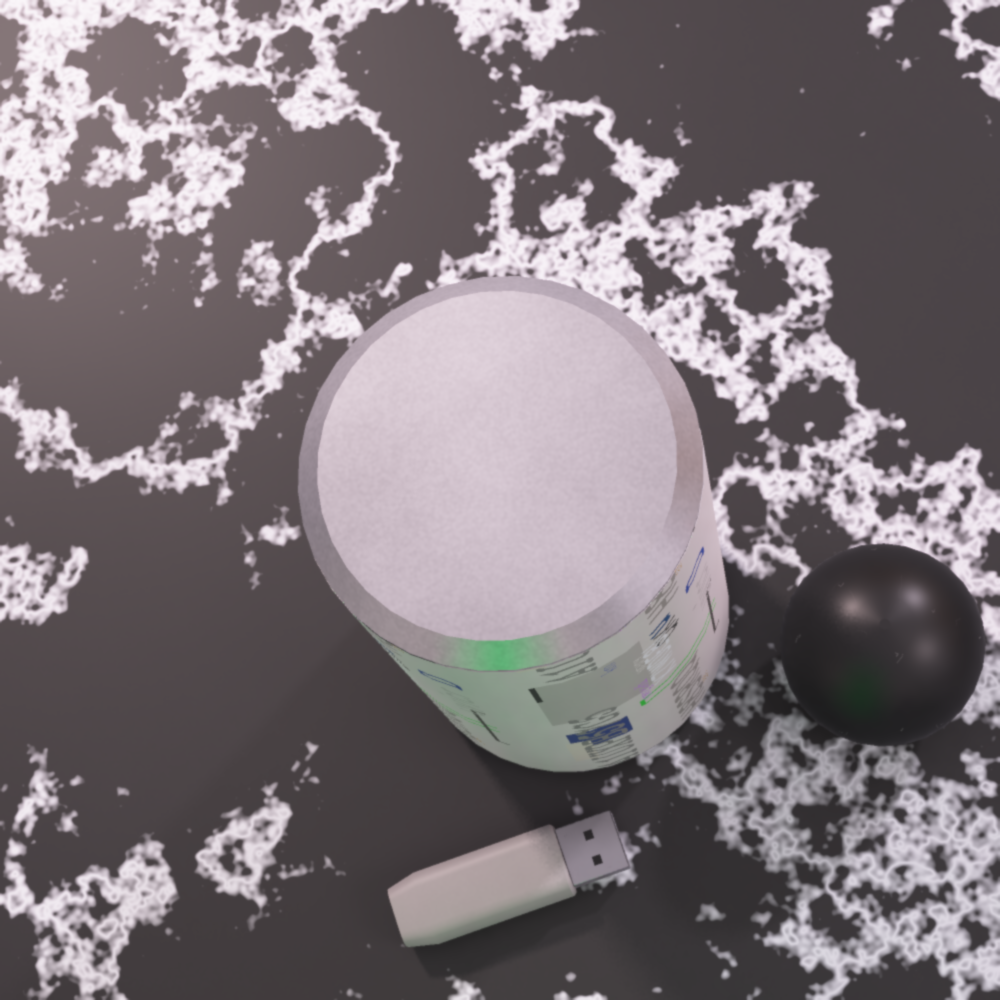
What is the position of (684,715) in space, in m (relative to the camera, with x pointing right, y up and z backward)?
(0.037, -0.043, -0.478)

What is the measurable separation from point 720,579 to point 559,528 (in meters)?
0.078

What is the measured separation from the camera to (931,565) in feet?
1.503

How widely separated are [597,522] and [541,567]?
1.1cm

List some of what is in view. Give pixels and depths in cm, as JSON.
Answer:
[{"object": "can", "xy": [522, 518], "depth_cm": 37.7}, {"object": "USB stick", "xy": [506, 879], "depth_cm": 47.5}]

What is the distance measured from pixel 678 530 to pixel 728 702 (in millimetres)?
120

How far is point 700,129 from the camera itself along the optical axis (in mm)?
520

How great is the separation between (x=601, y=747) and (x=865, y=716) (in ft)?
0.167

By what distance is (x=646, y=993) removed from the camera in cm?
47.6

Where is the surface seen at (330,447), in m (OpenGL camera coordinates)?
(-0.027, 0.008, -0.384)

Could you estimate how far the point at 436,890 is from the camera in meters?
0.476

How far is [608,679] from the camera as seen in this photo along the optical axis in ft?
1.320

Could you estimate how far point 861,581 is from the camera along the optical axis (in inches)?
17.84

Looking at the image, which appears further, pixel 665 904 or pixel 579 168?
pixel 579 168

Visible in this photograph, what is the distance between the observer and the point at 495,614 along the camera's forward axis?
0.373m

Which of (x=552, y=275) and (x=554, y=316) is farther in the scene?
(x=552, y=275)

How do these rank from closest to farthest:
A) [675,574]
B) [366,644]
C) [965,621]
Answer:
[675,574] < [965,621] < [366,644]

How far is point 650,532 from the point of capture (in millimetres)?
374
